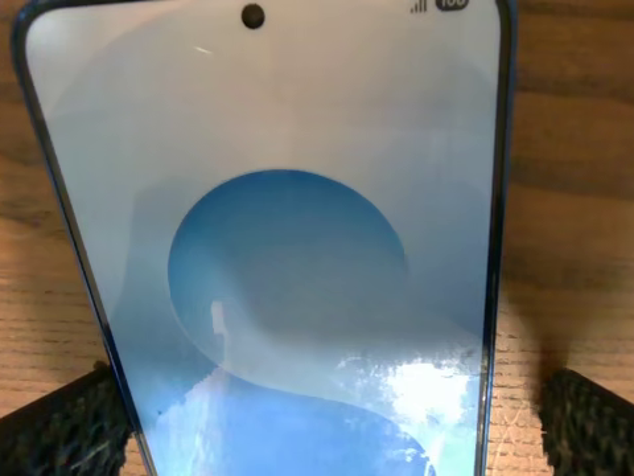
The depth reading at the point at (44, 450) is 71 millimetres.
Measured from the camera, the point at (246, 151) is 69 millimetres away.
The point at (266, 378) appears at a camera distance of 85 millimetres.
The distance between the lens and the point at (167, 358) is 85 millimetres.
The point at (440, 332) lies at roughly 80 millimetres from the camera.
